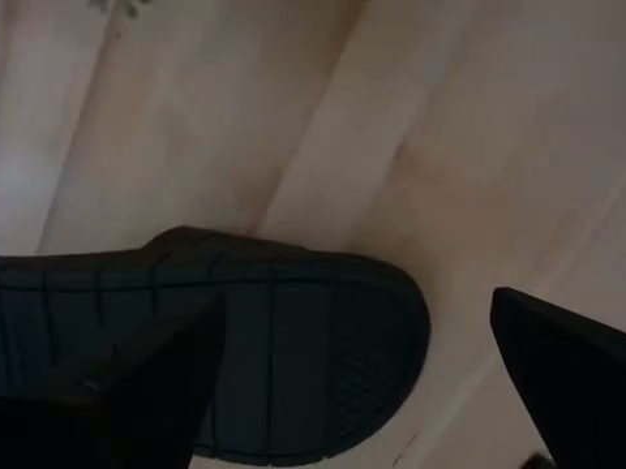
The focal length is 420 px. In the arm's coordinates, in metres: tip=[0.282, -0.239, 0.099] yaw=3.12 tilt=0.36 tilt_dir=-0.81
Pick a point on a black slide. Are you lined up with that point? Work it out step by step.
Black slide: pixel (13, 314)
Where the gripper would land: (391, 265)
Error right in the image ≈ -0.168 m
Error up in the image ≈ -0.024 m
Image right, in the arm's axes = (cos(yaw), sin(yaw)) = (cos(3.12), sin(3.12)) = (-1.000, 0.022)
Image up, in the arm's axes = (-sin(yaw), cos(yaw)) = (-0.022, -1.000)
Move = error right × image right + error up × image up = -0.168 × (-1.000, 0.022) + (-0.024) × (-0.022, -1.000) = (0.169, 0.020) m
Goal = tip + move = (0.282, -0.239) + (0.169, 0.020) = (0.451, -0.219) m
Distance to move = √(0.169² + 0.020²) = 0.170 m
Lined up (within 0.02 m)? 0.170 ≥ 0.02, so no
